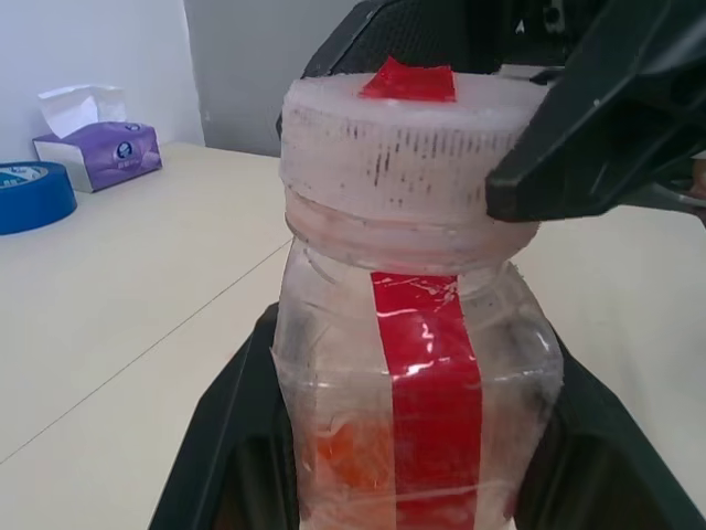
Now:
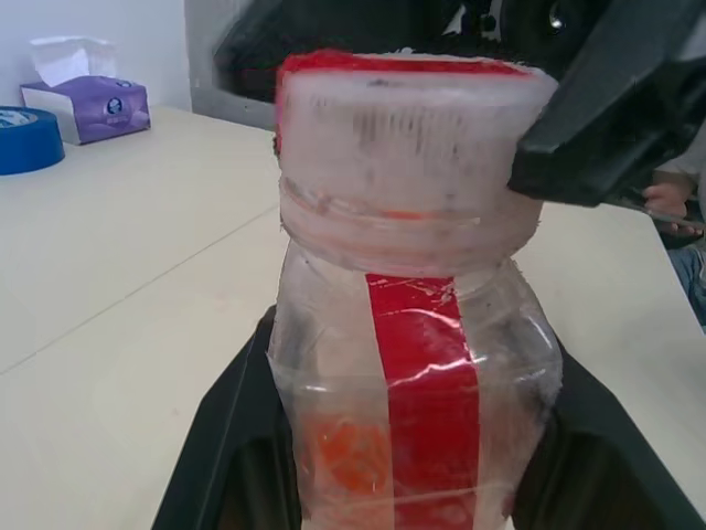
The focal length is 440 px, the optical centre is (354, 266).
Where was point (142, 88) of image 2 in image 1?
[151, 129]
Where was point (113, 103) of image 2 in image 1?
[122, 147]
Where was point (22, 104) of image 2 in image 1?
[36, 158]
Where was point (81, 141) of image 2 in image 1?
[93, 189]
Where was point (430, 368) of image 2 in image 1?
moved
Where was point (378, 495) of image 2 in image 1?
moved
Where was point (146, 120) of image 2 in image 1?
[157, 161]
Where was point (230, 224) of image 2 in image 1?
[241, 266]
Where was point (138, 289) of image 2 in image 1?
[146, 350]
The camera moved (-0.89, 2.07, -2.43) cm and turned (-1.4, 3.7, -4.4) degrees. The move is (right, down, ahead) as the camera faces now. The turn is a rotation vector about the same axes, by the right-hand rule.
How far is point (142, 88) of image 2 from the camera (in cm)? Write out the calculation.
In image 1: (151, 129)
Lens distortion: small
Without the rotation = (151, 129) rotated by (1.4, -3.7, 4.4) degrees = (126, 96)
Parallax in x = 126 - 142 = -16 px
Pixels from centre = 126 - 354 = -228 px
Depth = (focal length * move right - pixels from centre * move ahead) / parallax = (440 * (-0.89) - (-228) * (-2.43)) / (-16) = (-391.6 - 554.04) / (-16) = -945.64 / (-16) = 59.1 cm
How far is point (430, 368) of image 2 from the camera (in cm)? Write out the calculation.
In image 1: it moved, so can't triangulate
Depth by eye: about 5.6 cm
